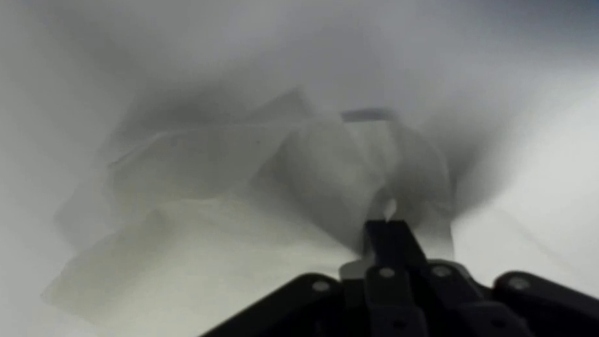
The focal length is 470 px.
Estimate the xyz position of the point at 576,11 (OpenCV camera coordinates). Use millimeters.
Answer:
(84, -47, 145)

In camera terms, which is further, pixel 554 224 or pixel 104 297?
pixel 104 297

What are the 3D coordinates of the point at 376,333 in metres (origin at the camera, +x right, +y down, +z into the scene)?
(0.015, 0.033, 0.093)

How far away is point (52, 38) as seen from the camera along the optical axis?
16.1 cm

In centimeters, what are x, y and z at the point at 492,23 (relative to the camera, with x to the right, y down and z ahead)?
(6.0, -4.5, 14.8)

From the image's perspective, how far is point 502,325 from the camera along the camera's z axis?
0.314ft

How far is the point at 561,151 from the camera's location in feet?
0.520

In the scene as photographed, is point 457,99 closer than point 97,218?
Yes

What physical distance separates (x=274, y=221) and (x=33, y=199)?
93 millimetres

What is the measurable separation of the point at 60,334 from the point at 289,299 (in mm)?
136

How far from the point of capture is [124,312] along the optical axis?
0.191 metres

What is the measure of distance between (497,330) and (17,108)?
0.549 feet

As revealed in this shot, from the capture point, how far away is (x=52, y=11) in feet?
0.520

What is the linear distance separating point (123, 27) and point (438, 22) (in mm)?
101

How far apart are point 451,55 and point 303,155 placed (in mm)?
57

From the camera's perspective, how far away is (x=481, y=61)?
152 millimetres

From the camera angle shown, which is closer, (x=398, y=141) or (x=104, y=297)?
(x=398, y=141)

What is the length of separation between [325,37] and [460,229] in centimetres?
8.3

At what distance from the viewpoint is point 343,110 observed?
160 millimetres

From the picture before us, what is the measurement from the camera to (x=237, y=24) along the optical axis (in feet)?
0.508

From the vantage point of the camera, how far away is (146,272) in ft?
0.602
